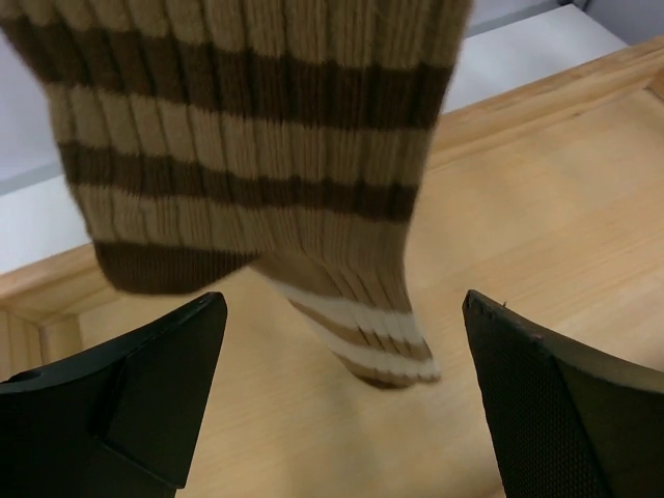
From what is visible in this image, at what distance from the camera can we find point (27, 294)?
0.23 m

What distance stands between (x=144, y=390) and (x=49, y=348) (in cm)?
21.3

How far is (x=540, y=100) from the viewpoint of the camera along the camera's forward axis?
0.31 m

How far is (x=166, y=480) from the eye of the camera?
0.338ft

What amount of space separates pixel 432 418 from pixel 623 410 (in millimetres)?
190

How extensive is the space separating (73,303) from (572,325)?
323 millimetres

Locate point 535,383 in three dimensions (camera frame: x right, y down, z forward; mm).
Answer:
(45, 31, 92)

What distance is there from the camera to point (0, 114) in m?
0.30

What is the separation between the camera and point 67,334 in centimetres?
26.0

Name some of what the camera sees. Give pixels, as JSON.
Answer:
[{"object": "brown-and-tan striped sock", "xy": [259, 135]}]

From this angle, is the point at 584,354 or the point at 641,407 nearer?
the point at 641,407

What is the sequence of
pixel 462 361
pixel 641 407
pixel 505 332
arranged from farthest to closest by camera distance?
pixel 462 361
pixel 505 332
pixel 641 407

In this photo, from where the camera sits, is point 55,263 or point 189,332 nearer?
point 189,332

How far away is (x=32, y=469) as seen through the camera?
6.3 cm

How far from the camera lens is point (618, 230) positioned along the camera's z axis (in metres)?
0.30

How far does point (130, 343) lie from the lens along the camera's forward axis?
0.10m

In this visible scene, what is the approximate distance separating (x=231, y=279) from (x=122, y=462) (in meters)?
0.20

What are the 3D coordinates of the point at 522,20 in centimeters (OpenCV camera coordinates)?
(20.4, -25.3, 44.3)
